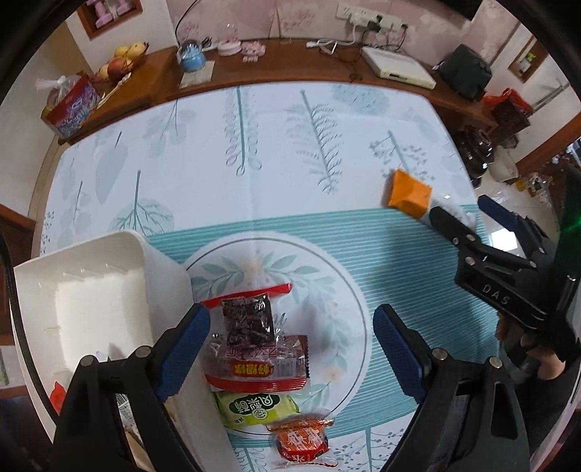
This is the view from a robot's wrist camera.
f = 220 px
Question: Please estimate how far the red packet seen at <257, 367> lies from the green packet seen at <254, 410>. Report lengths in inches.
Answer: 1.9

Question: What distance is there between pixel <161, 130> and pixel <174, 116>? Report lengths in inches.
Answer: 1.1

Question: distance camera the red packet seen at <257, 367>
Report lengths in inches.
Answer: 5.9

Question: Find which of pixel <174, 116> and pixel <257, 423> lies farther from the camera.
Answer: pixel <174, 116>

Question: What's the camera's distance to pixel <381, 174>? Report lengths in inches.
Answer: 8.8

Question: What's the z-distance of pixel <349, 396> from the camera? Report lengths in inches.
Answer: 6.8

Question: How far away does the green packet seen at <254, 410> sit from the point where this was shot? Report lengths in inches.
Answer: 5.9

